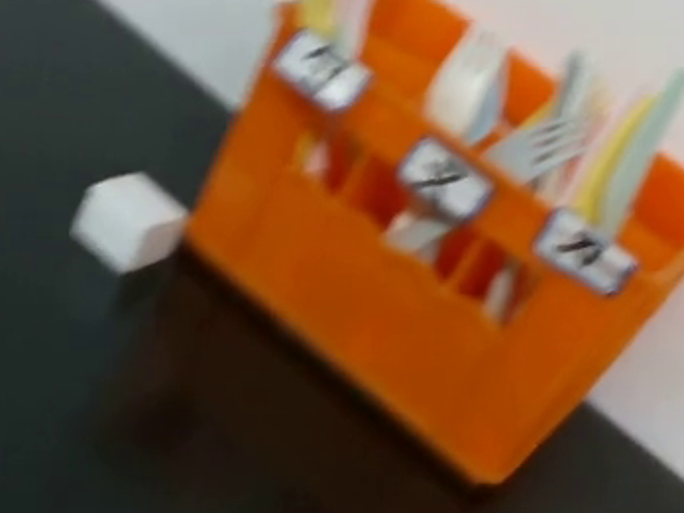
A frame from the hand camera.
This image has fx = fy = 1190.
- What distance separates the surface at (83, 348) from the camera? Answer in cm. Roughly is fine. Spell it out.
- Forty-nine centimetres
- Tell me the distance from the viewpoint to the surface at (309, 95). Answer in cm. Roughly is fine. Spell it out.
- Fifty centimetres
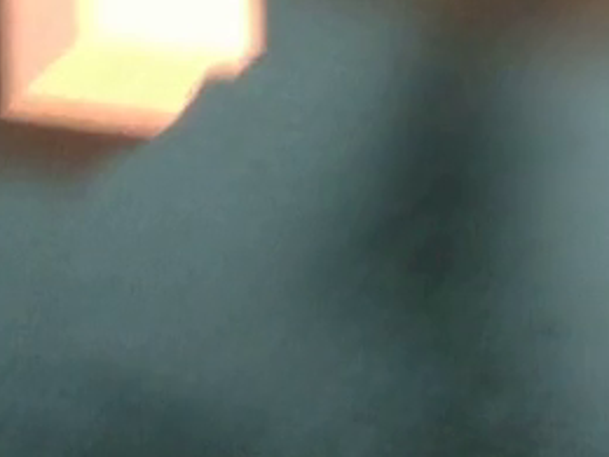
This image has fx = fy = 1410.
- What distance separates the surface at (333, 425) from the camera? Answer in cm. Roughly is fine. Spell it out.
- Thirty-one centimetres
- Tell me the distance from the viewpoint to the surface at (137, 80). Answer in cm. Roughly is fine. Spell it out.
- Twenty-eight centimetres
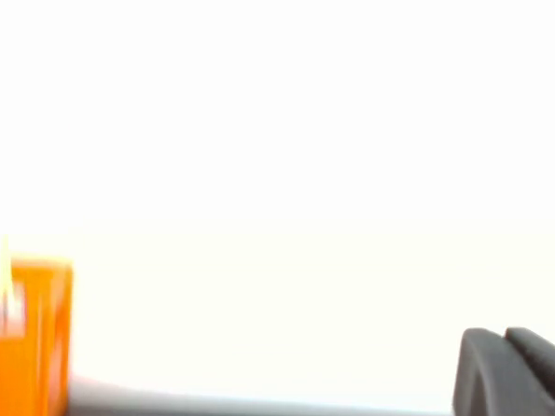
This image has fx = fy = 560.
- What distance separates the surface at (396, 332) from the camera? Answer in cm. Roughly is fine. Spell it out.
- Sixty-three centimetres
- Tell me the distance from the viewpoint to the surface at (69, 39). Answer in cm. Roughly is fine. Spell it out.
- Fifty-six centimetres
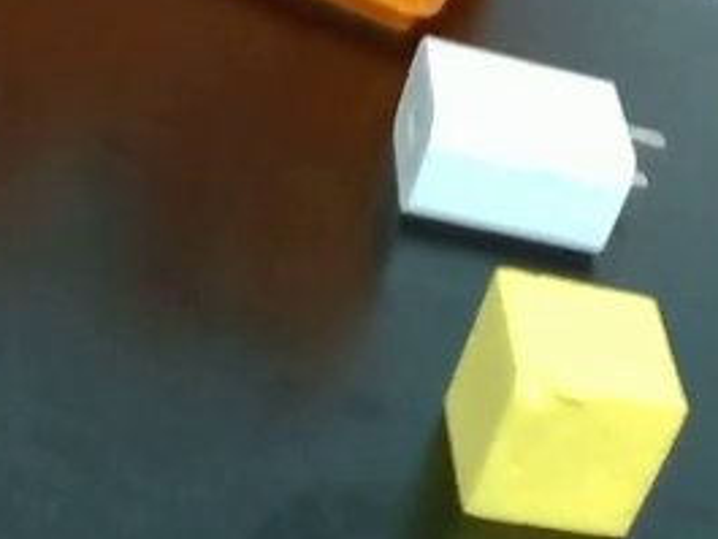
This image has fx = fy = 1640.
- What distance separates the surface at (285, 513) from the camera? Answer in cm. Roughly is fine. Spell it out.
- Thirty-two centimetres
- Tell me the distance from the viewpoint to the surface at (654, 399). Answer in cm. Roughly is fine. Spell it out.
- Thirty-two centimetres
